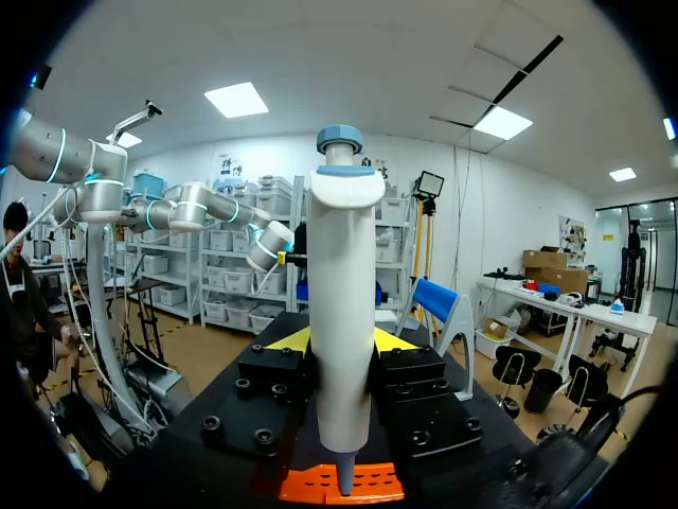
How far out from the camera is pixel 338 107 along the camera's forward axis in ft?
7.083

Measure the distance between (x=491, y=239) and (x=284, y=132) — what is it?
10.797 feet

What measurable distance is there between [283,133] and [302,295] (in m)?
2.205

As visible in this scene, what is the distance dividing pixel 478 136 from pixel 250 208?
2.897 metres

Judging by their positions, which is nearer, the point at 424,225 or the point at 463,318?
the point at 463,318

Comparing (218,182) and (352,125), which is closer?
(352,125)

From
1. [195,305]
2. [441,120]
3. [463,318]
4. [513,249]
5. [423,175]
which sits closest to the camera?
[463,318]

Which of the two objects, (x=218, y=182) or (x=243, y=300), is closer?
(x=243, y=300)

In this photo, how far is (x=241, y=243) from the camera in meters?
2.299

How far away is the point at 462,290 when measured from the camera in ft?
8.862

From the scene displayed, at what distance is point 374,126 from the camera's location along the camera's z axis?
2.546 m

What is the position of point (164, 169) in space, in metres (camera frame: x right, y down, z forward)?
(-3.130, -1.377, 2.800)

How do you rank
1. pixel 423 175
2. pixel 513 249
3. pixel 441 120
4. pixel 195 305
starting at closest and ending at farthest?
pixel 423 175, pixel 441 120, pixel 195 305, pixel 513 249

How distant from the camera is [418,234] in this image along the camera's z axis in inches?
80.34

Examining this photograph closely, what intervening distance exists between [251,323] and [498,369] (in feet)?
7.699

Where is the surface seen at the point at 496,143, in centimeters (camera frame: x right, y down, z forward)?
(213.2, -145.2, 233.2)

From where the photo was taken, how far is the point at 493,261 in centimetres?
269.4

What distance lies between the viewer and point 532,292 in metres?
1.535

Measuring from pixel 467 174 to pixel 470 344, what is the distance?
3.018 m

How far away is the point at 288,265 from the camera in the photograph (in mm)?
2212

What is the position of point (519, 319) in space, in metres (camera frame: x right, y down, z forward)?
(2.293, 0.935, 2.128)

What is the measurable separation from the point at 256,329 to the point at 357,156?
2.395m

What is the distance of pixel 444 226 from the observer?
106.24 inches
